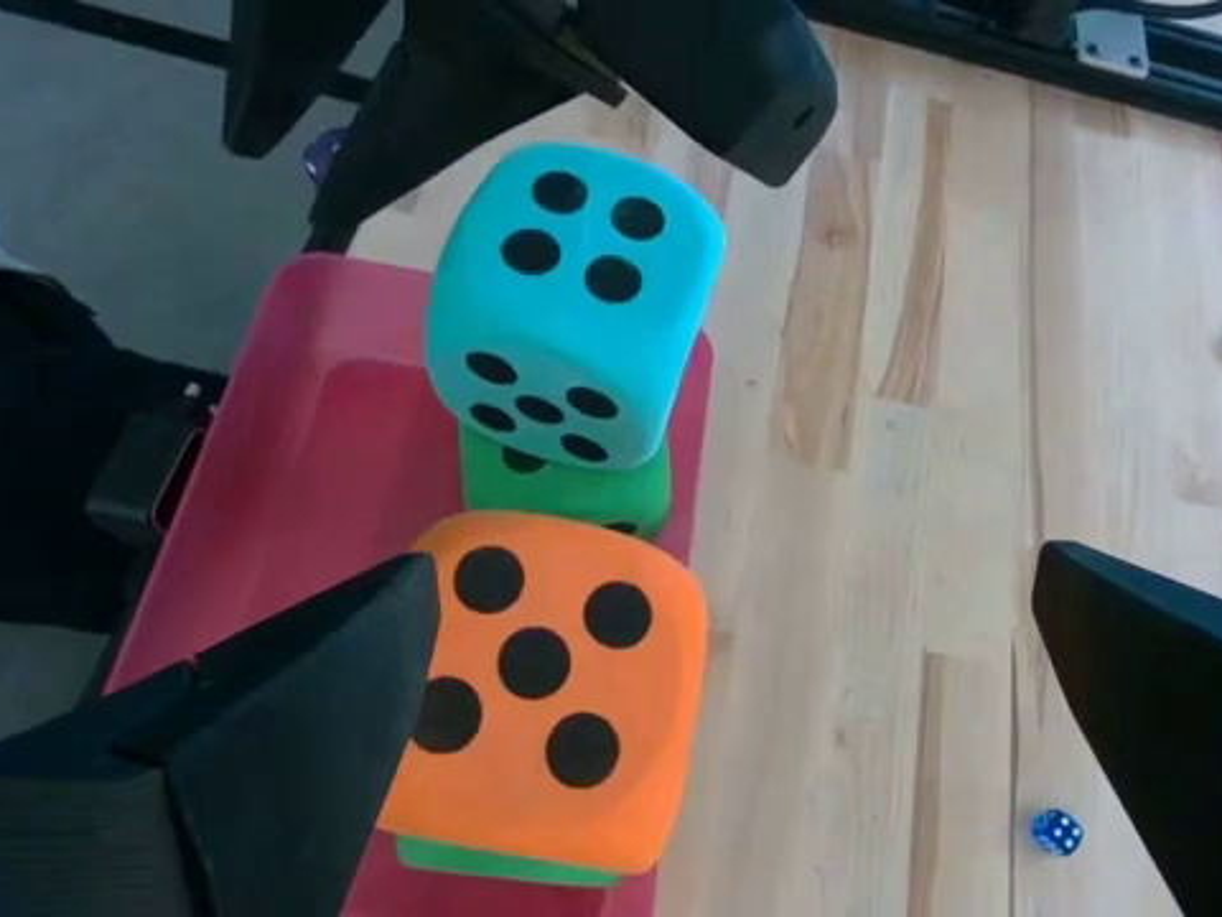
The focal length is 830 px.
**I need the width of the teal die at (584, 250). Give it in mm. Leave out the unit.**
76

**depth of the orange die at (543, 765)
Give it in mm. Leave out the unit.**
187

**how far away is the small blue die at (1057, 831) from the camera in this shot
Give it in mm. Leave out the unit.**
347

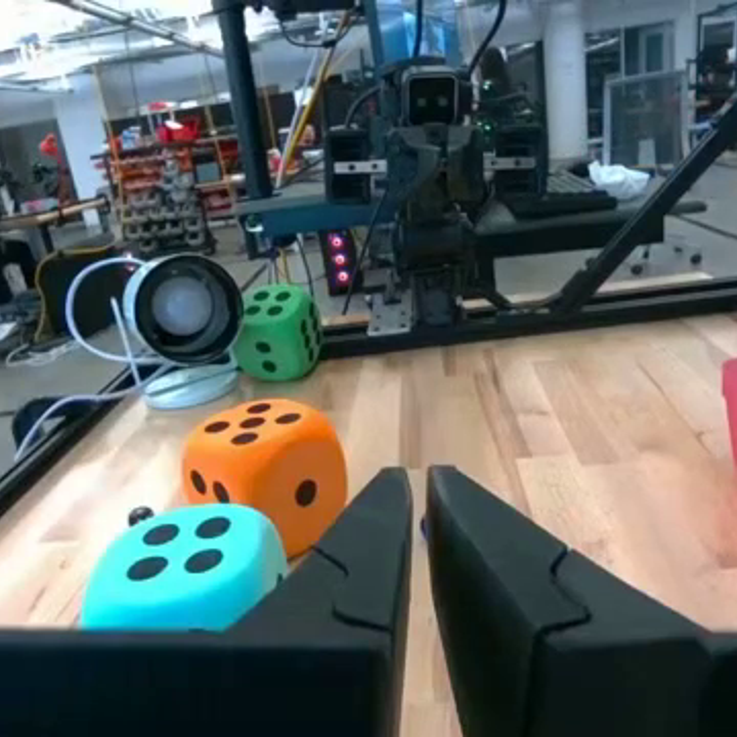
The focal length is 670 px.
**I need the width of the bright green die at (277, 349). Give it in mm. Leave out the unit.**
86

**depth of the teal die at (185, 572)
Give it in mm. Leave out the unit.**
280

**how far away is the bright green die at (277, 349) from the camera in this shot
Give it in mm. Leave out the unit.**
687

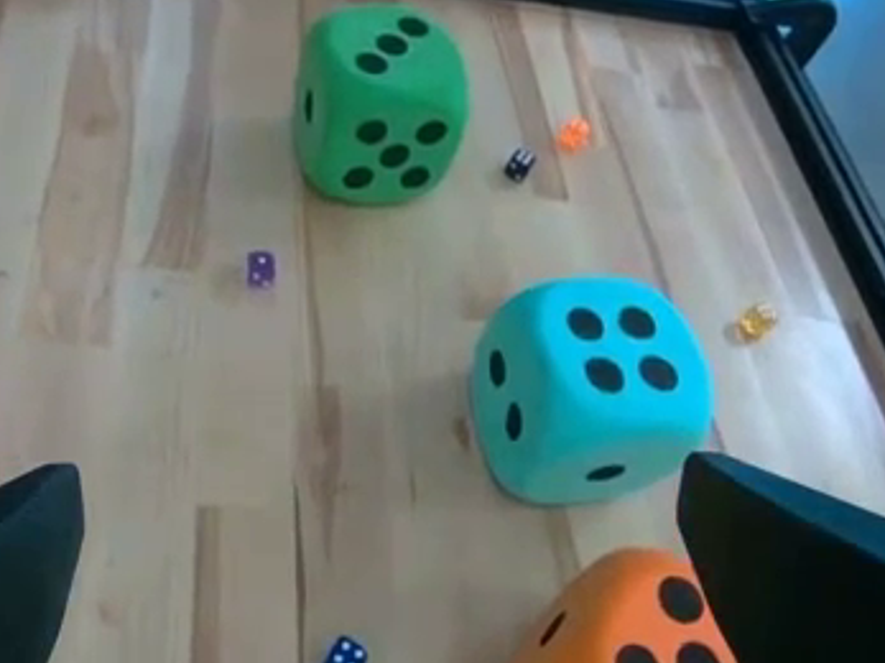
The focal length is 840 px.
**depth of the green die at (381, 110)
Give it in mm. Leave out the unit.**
420

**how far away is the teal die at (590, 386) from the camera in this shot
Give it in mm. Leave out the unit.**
338

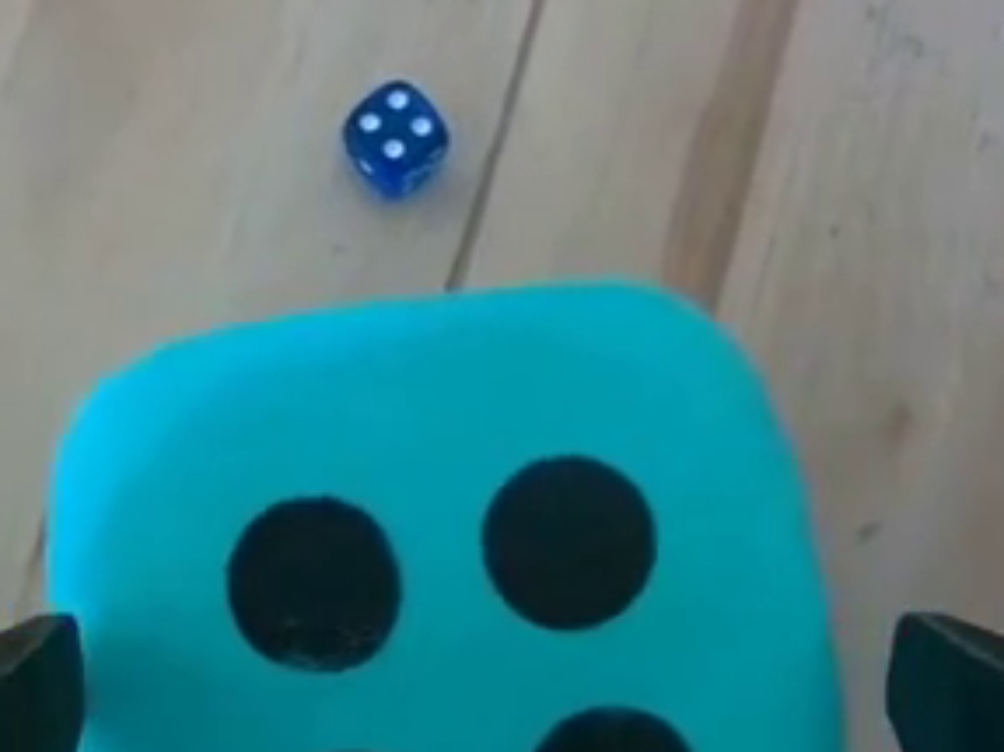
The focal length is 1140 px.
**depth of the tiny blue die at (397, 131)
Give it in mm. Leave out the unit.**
184

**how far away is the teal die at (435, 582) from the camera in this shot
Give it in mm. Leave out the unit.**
114

